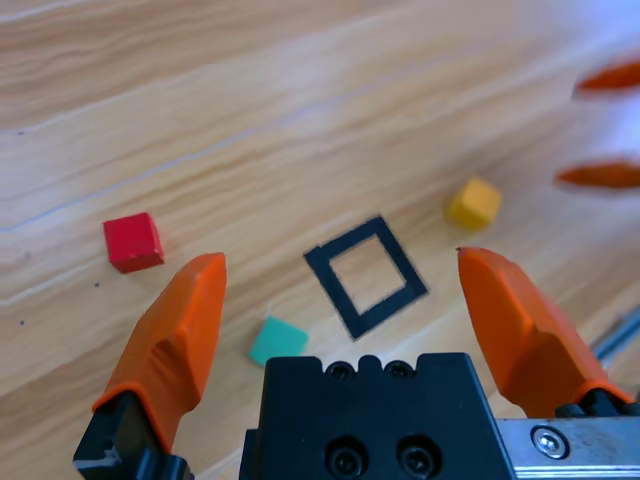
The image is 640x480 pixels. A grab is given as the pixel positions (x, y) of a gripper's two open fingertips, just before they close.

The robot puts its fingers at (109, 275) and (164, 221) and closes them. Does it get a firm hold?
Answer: Yes

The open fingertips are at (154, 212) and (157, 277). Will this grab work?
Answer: Yes

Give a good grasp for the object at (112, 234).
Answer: [[104, 255], [171, 239]]

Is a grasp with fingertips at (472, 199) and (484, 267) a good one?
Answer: No

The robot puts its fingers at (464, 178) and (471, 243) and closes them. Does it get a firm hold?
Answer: Yes

